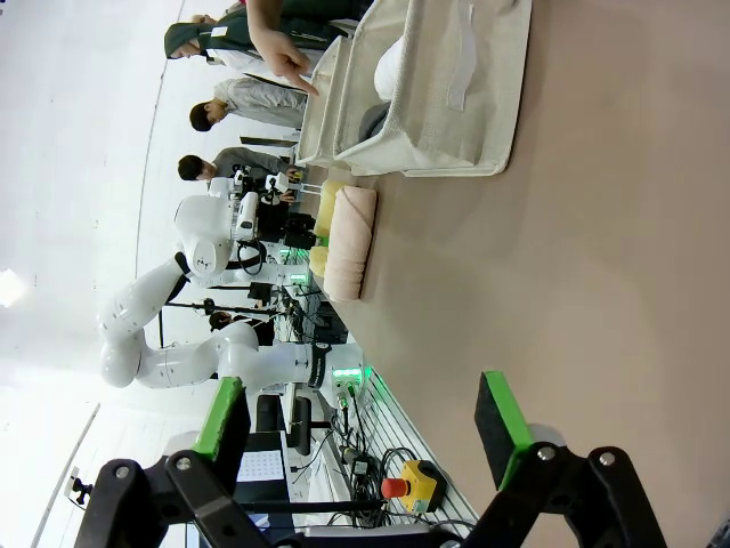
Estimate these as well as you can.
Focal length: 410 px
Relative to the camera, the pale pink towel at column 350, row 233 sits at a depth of 73.2 cm.
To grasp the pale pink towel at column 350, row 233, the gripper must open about 7.3 cm.
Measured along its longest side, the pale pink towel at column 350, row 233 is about 21.1 cm.
